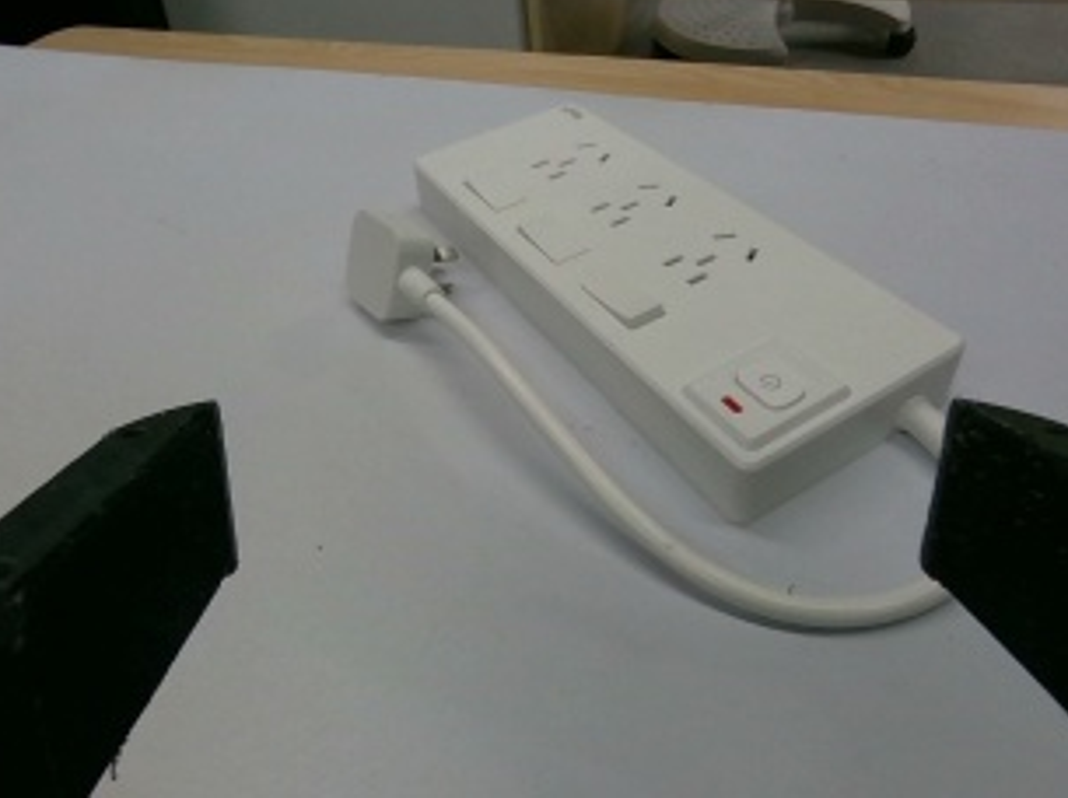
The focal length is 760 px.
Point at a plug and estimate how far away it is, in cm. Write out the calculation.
Position in the image: (397, 239)
Opposite edges: (400, 215), (400, 320)
Size in pixels = 320 - 215 = 105 px
Actual size: about 3.8 cm
Depth = focal length * actual size / size in pixels = 760 * 3.8 / 105 = 27.5 cm
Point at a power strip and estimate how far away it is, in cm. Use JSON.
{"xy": [758, 355], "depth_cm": 22.6}
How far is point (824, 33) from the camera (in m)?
1.909
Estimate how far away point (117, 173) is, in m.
0.414
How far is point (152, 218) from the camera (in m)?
0.372
